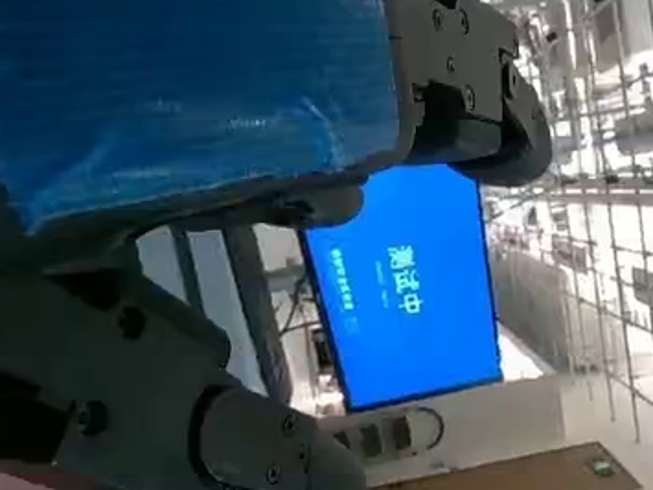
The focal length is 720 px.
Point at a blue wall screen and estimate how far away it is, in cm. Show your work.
Pixel: (400, 288)
Opposite edges: (318, 303), (487, 266)
Apparent size = √((487 − 318)² + (303 − 266)²) = 173 px
Physical size ≈ 30.7 cm
Distance = focal length × physical size / apparent size = 720 × 30.7 / 173 = 127.8 cm
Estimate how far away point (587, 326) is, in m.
5.241
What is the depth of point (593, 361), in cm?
525.9
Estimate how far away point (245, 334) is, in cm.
116.0
